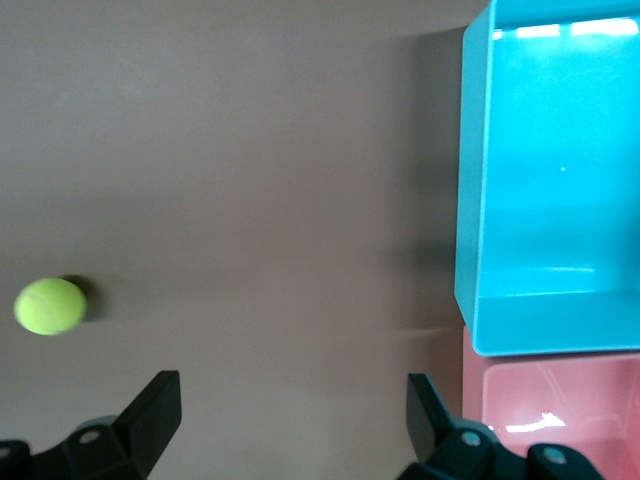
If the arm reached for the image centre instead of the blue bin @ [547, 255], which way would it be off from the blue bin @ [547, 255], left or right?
left
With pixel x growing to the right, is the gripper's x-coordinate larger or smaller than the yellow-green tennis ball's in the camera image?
larger
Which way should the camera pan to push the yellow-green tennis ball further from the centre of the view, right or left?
right
